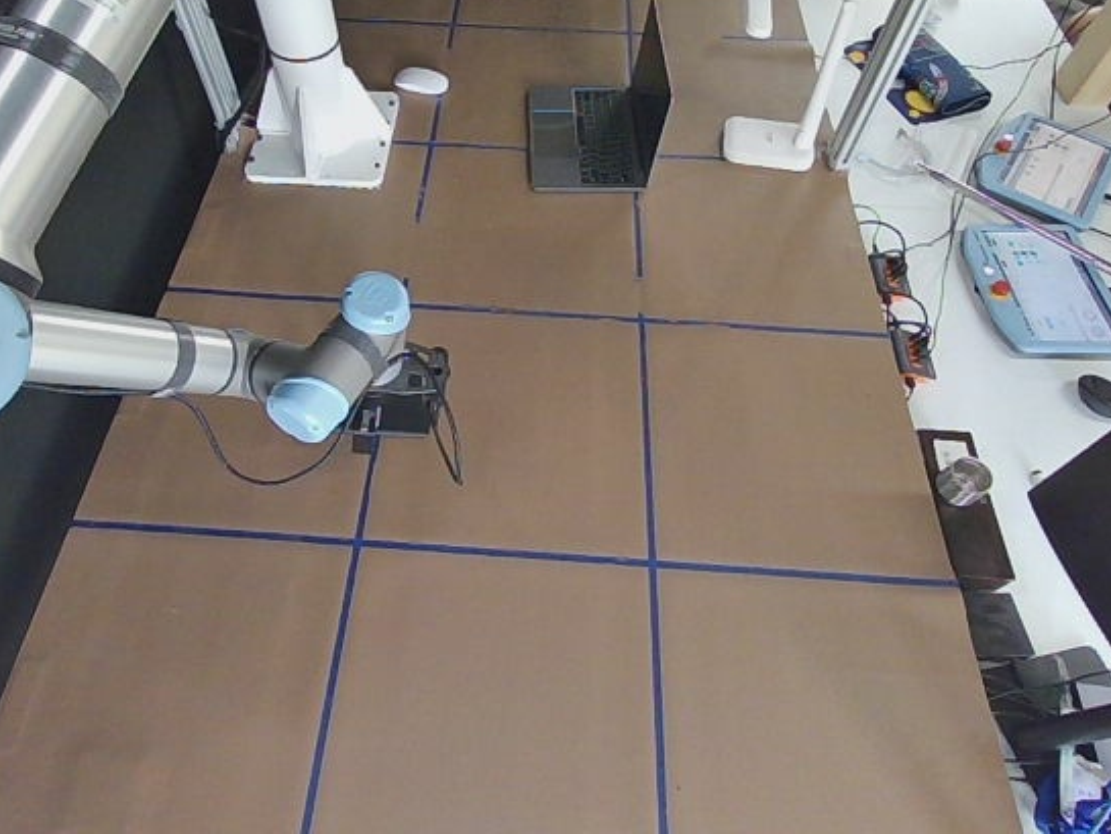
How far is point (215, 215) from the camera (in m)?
1.37
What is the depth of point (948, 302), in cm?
138.1
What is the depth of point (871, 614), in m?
0.97
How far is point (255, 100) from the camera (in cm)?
142.0
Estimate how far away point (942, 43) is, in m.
1.83
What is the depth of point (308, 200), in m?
1.40
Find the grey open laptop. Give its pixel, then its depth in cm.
(594, 139), 147.4 cm
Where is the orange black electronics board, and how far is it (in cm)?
(910, 345), 129.0 cm
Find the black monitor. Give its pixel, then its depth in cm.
(1093, 514), 91.3 cm
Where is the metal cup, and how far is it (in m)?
(963, 482), 1.081 m
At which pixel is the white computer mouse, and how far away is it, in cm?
(422, 80), 156.3 cm
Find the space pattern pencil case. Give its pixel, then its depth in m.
(930, 80), 1.727 m
